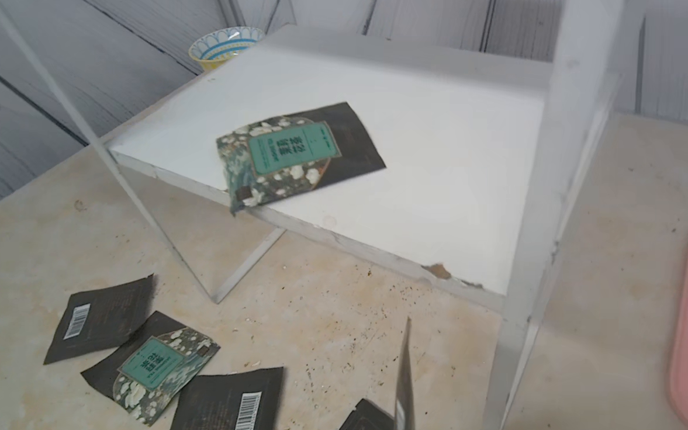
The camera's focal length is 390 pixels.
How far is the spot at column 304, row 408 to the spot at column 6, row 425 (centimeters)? 24.8
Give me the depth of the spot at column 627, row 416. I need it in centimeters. 23.7
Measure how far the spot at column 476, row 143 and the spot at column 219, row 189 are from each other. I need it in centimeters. 14.1
